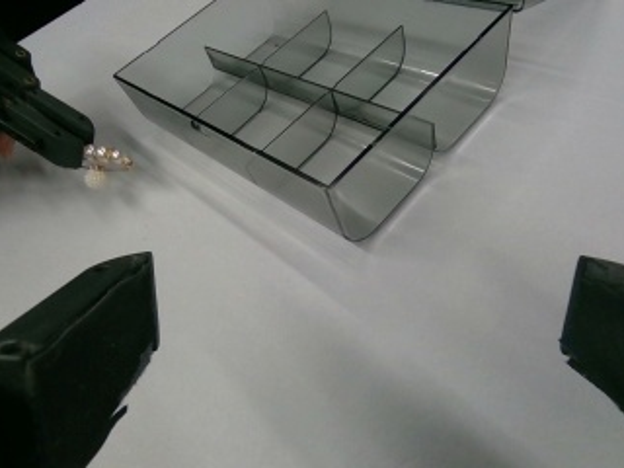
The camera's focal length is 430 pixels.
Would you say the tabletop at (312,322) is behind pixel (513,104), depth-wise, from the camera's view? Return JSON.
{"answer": false}

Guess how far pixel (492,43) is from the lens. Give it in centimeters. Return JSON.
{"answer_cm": 18.4}

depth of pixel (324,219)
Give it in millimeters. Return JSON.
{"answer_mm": 183}

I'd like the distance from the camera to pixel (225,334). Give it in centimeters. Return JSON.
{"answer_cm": 18.1}

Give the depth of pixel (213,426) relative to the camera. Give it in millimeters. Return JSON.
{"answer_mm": 159}

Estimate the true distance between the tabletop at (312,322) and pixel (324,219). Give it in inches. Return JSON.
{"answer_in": 1.7}

